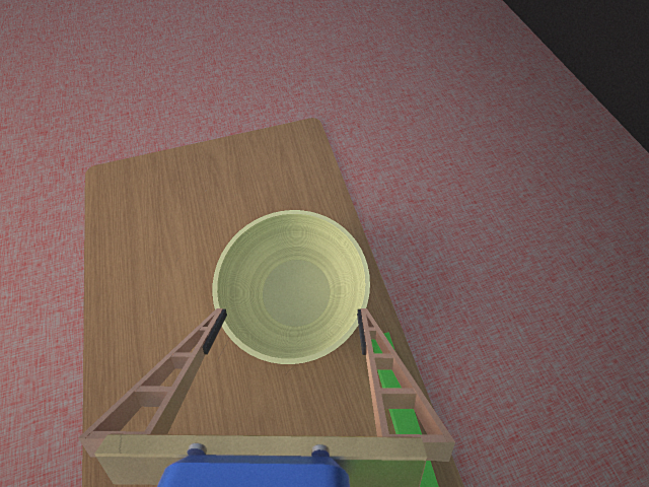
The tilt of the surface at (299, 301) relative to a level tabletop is 0 deg.
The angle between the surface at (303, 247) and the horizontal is 50 deg.
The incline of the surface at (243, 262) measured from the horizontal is 60 deg.
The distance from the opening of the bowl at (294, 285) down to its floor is 0.06 m.
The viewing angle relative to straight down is 22 deg.
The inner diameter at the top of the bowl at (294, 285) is 0.15 m.
